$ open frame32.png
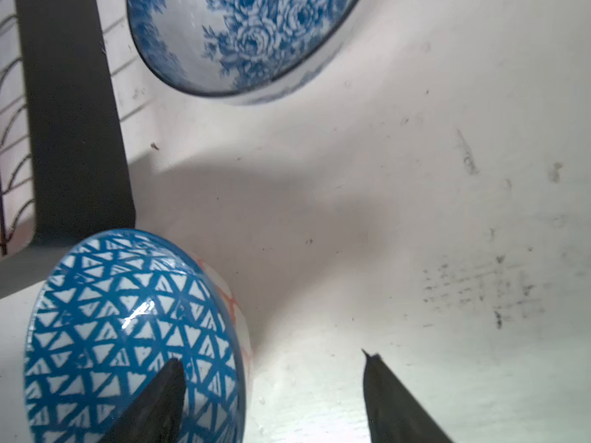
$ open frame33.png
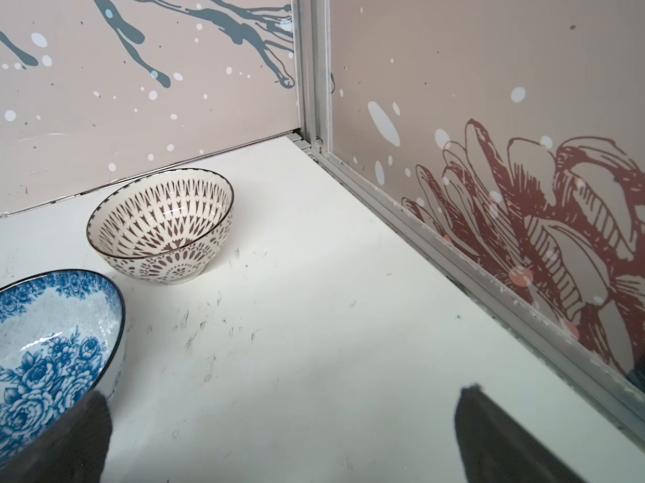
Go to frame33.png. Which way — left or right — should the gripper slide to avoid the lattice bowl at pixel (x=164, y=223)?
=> right
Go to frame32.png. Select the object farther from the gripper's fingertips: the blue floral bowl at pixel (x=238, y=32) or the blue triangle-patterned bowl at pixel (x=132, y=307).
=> the blue floral bowl
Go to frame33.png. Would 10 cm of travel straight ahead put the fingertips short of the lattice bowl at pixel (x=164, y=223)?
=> yes
